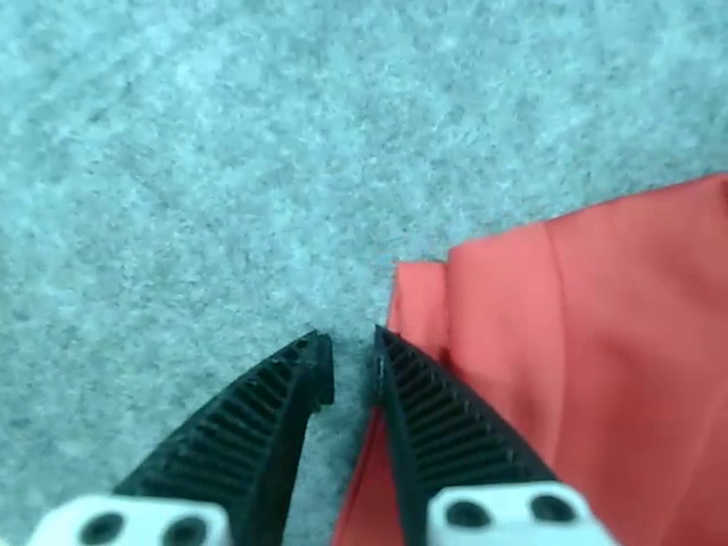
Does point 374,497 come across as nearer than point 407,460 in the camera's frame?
No

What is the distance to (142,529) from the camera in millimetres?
75

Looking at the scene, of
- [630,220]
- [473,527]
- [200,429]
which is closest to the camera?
[473,527]

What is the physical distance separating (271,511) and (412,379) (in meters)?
0.04

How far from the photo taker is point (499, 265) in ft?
0.51

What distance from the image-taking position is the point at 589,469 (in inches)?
6.40

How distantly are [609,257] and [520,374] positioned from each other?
43 mm

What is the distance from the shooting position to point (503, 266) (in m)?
0.16

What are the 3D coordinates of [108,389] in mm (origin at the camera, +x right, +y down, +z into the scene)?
(-80, 40, 168)

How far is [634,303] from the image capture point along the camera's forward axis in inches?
5.86

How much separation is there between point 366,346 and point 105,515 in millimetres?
99

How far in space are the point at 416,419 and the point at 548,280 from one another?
72mm

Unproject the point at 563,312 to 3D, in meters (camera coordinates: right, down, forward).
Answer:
(0.061, 0.013, 0.153)

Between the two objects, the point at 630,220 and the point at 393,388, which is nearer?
the point at 393,388

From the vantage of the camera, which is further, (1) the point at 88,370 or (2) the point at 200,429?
(1) the point at 88,370

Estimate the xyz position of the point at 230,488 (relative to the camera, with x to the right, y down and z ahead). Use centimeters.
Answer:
(-2.1, 3.7, 8.7)

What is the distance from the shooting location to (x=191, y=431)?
0.10 metres

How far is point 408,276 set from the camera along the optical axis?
0.16 m

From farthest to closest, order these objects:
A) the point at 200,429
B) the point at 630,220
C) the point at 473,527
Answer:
the point at 630,220 > the point at 200,429 > the point at 473,527

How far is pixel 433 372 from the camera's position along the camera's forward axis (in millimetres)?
114

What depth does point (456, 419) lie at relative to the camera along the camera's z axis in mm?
101

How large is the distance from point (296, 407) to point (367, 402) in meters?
0.06
